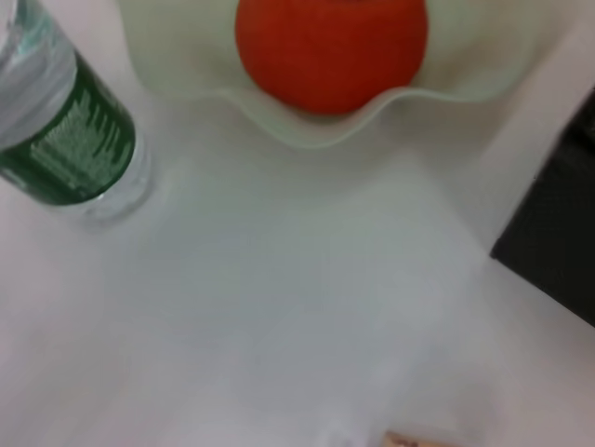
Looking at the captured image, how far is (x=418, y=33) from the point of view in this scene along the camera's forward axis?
0.240m

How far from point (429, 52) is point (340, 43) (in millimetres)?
71

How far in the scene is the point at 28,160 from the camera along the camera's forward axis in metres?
0.210

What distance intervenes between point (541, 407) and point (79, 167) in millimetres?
206

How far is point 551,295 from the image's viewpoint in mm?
235

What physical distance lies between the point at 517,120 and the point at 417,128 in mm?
46

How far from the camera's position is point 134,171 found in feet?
0.847

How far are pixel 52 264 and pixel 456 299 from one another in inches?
7.40

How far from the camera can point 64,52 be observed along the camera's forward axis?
20.0 cm

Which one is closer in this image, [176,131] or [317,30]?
[317,30]

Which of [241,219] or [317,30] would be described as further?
[241,219]

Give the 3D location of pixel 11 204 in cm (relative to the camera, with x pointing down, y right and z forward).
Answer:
(-1.0, -14.7, 28.6)

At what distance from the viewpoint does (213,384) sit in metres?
0.242

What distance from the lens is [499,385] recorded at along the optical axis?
22.8 cm

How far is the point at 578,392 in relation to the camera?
0.734ft

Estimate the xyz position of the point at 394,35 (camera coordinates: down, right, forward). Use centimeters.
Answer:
(-7.7, 3.7, 23.0)

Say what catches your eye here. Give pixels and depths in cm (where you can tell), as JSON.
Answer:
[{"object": "pen holder", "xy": [559, 252], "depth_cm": 20.0}, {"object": "eraser", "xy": [413, 442]}, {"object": "bottle", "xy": [65, 139], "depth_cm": 21.1}]
